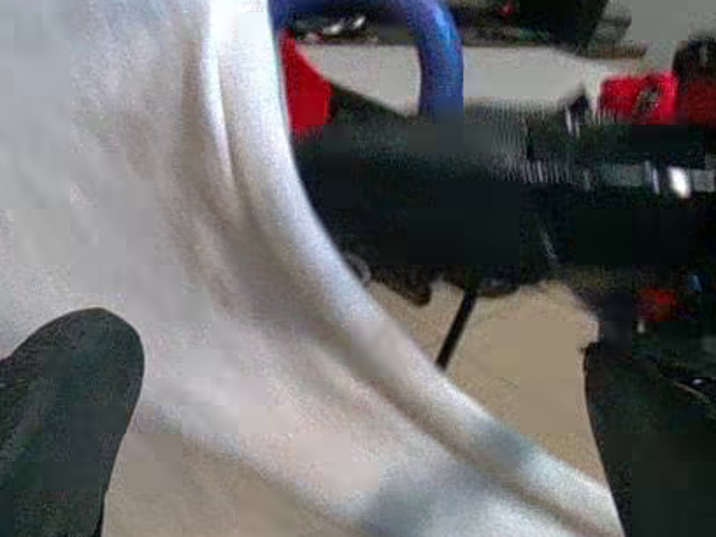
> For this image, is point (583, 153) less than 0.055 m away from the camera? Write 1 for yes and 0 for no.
0
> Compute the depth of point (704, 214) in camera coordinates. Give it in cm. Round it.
About 13 cm.
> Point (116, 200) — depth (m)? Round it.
About 0.14 m.
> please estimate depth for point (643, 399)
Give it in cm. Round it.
About 9 cm.
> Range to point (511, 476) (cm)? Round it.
About 17 cm.
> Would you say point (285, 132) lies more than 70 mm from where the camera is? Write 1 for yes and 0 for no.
1
